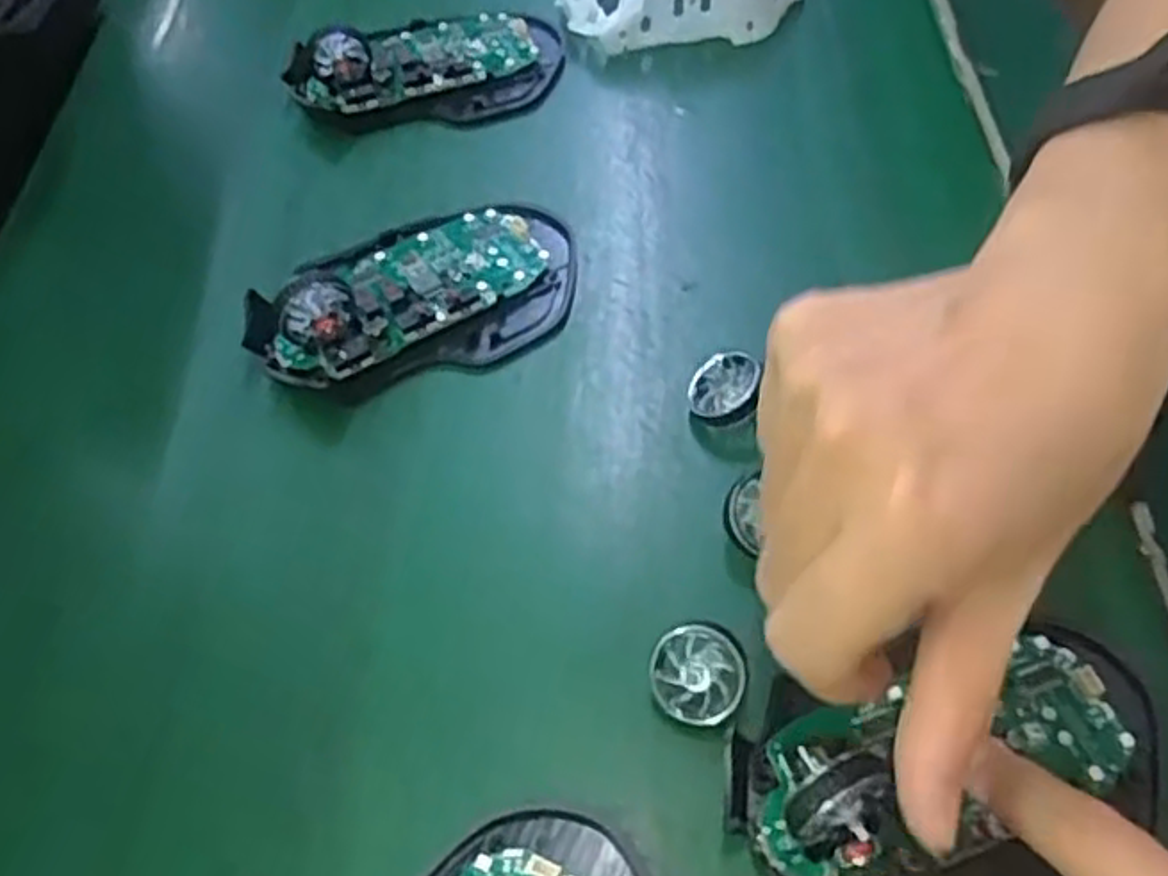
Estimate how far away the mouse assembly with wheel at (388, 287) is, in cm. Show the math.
Endpoints: (242, 347), (575, 259)
Real span ≈ 12.1 cm
Apparent span = √((575 − 242)² + (347 − 259)²) = 344 px
Focal length ≈ 1010 px
Depth = focal length × real span / apparent span = 1010 × 12.1 / 344 = 35.5 cm
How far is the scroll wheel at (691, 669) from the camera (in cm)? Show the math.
Endpoints: (697, 621), (697, 729)
Real span ≈ 2.8 cm
Apparent span = 729 − 621 = 108 px
Depth = focal length × real span / apparent span = 1010 × 2.8 / 108 = 26.2 cm
